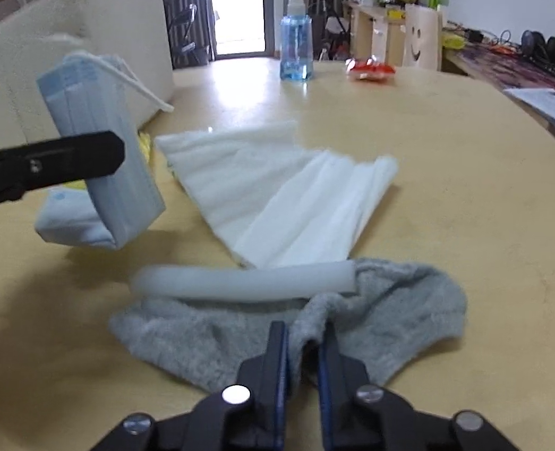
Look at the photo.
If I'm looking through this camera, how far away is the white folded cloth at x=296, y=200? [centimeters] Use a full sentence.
Relative to the camera, the white folded cloth at x=296, y=200 sits at a depth of 18.3 cm.
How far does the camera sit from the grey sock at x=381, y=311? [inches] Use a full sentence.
Measured from the camera, the grey sock at x=381, y=311 is 5.3 in away.
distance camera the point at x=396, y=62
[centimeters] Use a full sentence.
The camera is separated from the point at x=396, y=62 by 141.6 cm.
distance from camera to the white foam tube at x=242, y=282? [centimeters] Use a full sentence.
The distance between the lens and the white foam tube at x=242, y=282 is 14.5 cm.
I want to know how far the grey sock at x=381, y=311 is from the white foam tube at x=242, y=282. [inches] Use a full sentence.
The grey sock at x=381, y=311 and the white foam tube at x=242, y=282 sit about 2.5 in from each other.
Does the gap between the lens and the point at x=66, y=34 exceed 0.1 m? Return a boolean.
True
